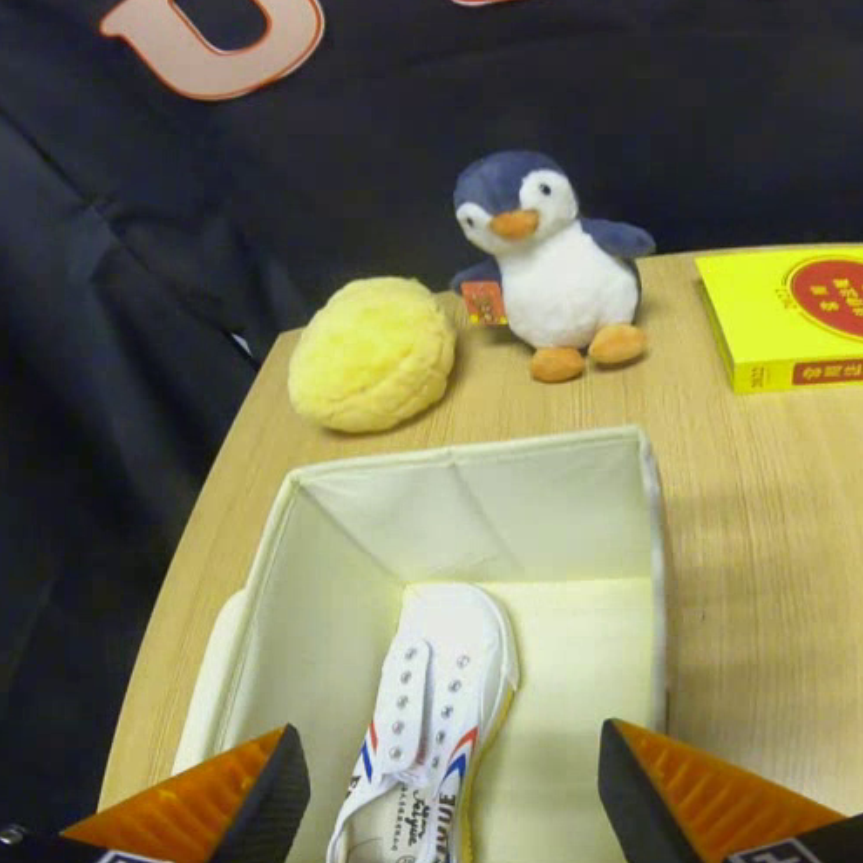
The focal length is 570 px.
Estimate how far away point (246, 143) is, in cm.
59.7
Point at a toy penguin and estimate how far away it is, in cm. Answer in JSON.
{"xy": [562, 253], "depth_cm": 41.6}
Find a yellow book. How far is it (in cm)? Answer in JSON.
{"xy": [834, 311], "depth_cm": 38.1}
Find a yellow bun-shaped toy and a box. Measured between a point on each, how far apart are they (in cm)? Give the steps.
Yellow bun-shaped toy: at (368, 366), depth ≈ 46.5 cm
Box: at (523, 515), depth ≈ 30.5 cm
Gap across the image ≈ 17.6 cm
Depth gap = 46.5 − 30.5 = 16.0 cm
Distance = √(gap across the image² + depth gap²) = √(17.6² + 16.0²) = 23.8 cm
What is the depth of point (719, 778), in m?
0.101
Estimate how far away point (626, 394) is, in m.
0.461
